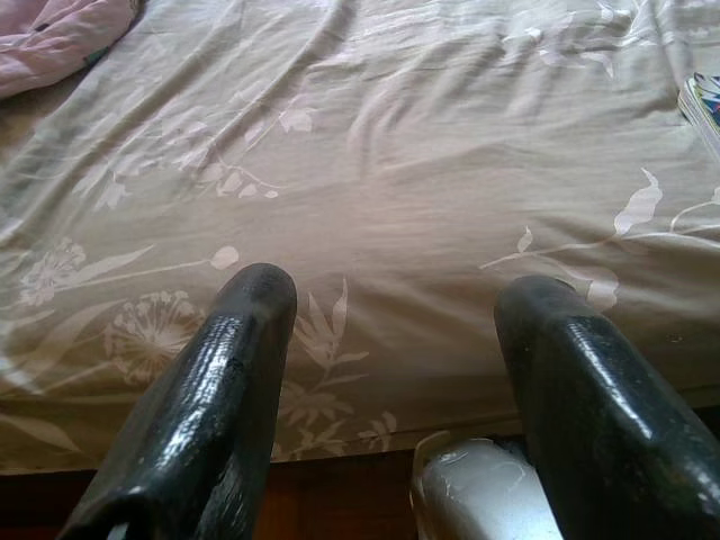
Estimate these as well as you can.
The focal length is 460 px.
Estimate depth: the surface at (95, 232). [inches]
approx. 15 in

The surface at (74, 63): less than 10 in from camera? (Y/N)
N

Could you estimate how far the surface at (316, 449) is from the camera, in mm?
approx. 454 mm

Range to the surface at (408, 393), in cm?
approx. 37 cm

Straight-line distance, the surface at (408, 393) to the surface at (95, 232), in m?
approx. 0.29 m

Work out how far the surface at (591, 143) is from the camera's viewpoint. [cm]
approx. 36 cm

